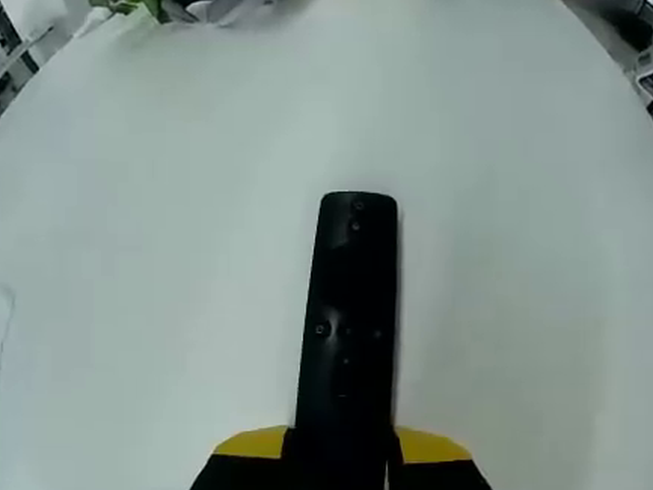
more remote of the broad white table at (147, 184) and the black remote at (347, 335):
The broad white table.
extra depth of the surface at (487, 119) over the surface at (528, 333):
6 centimetres.
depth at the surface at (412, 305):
15 centimetres.
